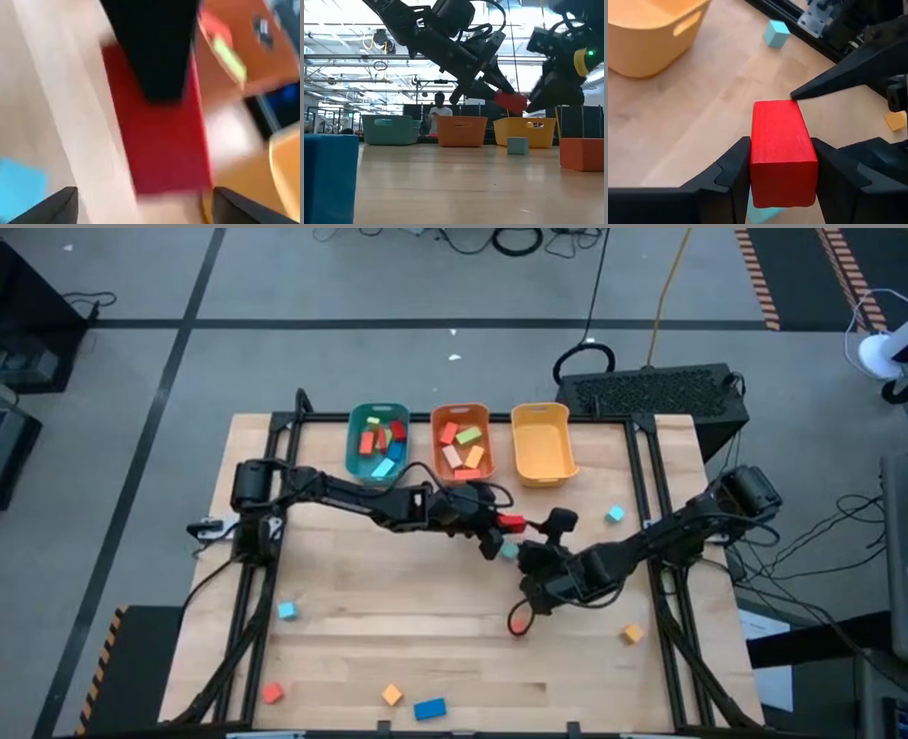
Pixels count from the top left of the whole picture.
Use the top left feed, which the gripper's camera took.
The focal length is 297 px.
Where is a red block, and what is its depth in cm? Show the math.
Position in the image: (165, 149)
Edge pixels: (119, 123), (202, 111)
Apparent span = sqrt((202 - 119)**2 + (123 - 111)**2) = 84 px
True span ~ 2.9 cm
Depth = focal length * true span / apparent span = 297 * 2.9 / 84 = 10.3 cm
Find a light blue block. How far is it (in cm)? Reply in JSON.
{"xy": [10, 193], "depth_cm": 14.5}
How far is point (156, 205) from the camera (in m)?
0.240
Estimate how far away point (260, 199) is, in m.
0.215
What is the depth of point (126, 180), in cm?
23.1
